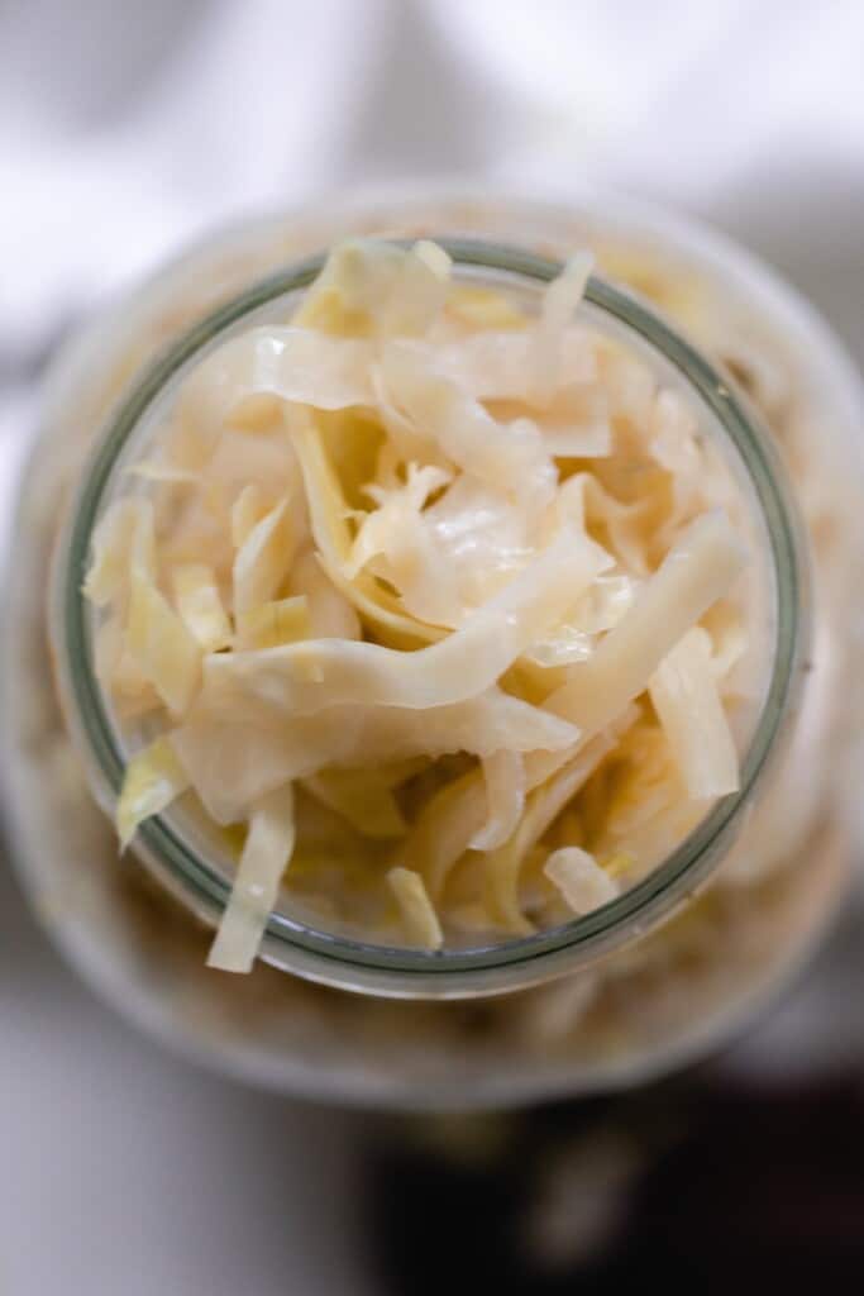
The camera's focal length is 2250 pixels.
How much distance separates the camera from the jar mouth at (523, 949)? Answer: 26.0 cm
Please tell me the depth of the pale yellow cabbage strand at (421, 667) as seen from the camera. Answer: 24.1 cm
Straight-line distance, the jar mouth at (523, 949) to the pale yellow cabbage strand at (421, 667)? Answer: 3.9 cm
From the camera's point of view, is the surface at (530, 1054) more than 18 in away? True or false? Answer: false
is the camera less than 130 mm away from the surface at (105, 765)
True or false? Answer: false
